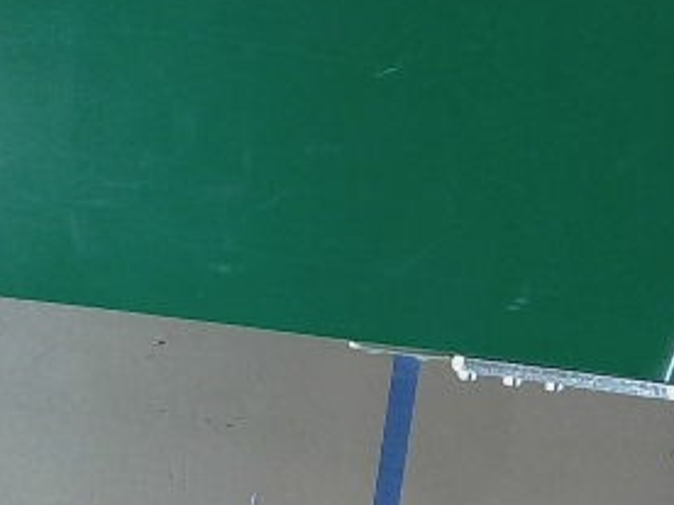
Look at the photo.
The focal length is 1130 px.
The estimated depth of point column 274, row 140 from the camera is 13.9 in.
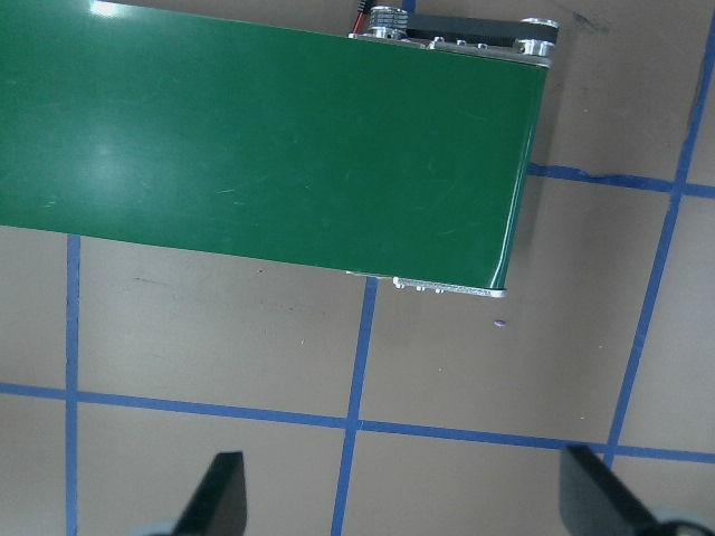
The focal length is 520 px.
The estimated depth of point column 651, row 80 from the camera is 15.9 in.
